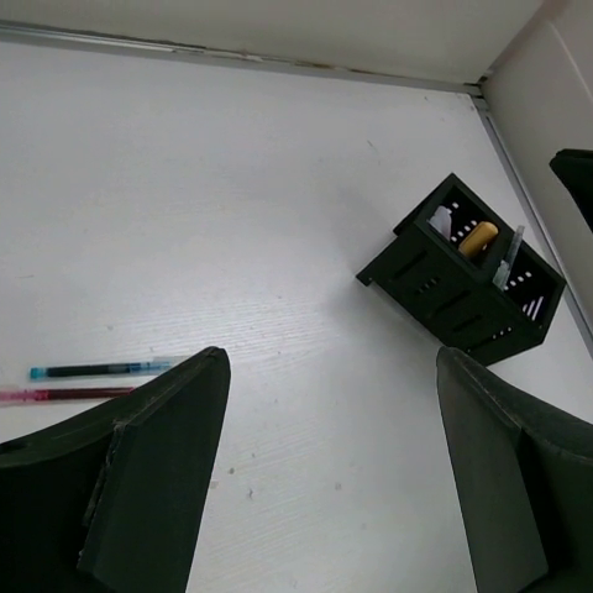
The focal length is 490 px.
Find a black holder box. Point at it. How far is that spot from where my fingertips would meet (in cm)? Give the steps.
Where the fingertips would meet: pixel (331, 356), depth: about 14.9 cm
Black holder box: pixel (447, 289), depth: about 52.0 cm
Ahead = object depth - fingertip depth = 52.0 - 14.9 = 37.1 cm
Right of the fingertips: about 11.0 cm
Down from the fingertips: about -3.1 cm
Distance = sqrt(ahead^2 + right^2 + down^2) = sqrt(37.1^2 + 11.0^2 + (-3.1)^2) = 38.8 cm
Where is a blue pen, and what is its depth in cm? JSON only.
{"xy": [129, 367], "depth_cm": 43.2}
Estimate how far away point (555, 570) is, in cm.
7.0
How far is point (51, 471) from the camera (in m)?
0.061
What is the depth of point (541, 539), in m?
0.068
